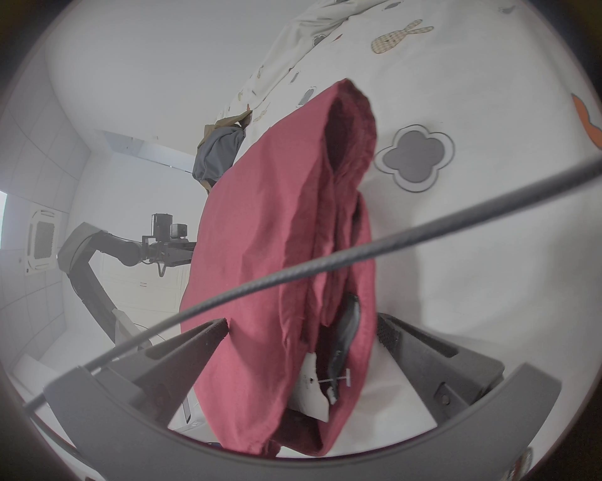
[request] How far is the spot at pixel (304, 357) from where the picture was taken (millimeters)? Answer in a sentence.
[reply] Relative to the camera, the spot at pixel (304, 357) sits at a depth of 71 millimetres.
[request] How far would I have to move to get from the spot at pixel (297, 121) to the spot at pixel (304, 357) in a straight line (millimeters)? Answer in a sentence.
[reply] The spot at pixel (297, 121) and the spot at pixel (304, 357) are 119 millimetres apart.
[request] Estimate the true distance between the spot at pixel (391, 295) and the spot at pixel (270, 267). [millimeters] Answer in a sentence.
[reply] A straight line from the spot at pixel (391, 295) to the spot at pixel (270, 267) would be 64 millimetres long.
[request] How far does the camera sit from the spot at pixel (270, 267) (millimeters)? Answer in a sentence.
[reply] The spot at pixel (270, 267) appears at a camera distance of 83 millimetres.
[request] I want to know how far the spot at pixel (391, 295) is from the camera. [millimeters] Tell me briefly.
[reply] The spot at pixel (391, 295) sits 75 millimetres from the camera.
